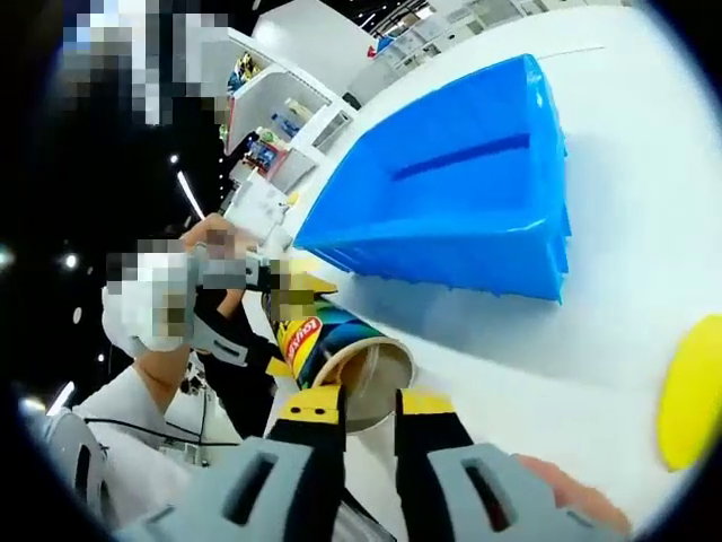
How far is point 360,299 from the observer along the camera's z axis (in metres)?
0.232

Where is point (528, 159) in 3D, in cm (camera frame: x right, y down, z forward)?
(12.4, -8.9, 14.4)

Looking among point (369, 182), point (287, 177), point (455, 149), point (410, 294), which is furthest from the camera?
point (287, 177)

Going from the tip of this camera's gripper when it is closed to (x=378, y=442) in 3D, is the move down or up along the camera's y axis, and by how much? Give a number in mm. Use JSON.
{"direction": "down", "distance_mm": 63}

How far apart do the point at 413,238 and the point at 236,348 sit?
0.174 meters

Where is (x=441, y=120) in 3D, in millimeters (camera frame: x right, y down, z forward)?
(66, -145, 187)

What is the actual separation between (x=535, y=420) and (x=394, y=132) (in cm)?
27.8

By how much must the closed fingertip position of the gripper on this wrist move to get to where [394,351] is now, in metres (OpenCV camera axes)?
(0.002, -0.007, 0.008)

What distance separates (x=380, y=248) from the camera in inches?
5.48

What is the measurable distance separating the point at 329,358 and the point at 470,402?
3.14 inches

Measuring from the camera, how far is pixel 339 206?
245 mm

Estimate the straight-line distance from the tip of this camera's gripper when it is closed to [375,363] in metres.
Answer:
0.021

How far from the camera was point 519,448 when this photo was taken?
7.3 cm

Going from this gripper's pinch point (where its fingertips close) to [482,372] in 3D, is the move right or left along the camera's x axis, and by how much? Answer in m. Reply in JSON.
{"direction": "right", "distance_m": 0.049}

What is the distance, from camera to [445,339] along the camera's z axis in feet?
0.464

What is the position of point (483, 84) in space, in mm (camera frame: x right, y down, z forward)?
(88, -149, 129)

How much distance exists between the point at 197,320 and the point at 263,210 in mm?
950

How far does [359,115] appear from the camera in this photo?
0.931 m

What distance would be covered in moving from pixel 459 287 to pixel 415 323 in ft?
0.136

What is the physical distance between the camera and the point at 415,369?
0.456 feet

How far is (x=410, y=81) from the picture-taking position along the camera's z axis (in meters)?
0.629

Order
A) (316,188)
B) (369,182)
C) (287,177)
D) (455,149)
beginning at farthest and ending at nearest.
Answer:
(287,177)
(316,188)
(369,182)
(455,149)

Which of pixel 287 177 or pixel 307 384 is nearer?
pixel 307 384

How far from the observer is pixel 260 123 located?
1.145 meters

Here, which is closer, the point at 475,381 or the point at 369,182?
the point at 475,381

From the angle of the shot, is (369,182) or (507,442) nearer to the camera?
(507,442)

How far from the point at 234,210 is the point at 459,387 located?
1061 millimetres
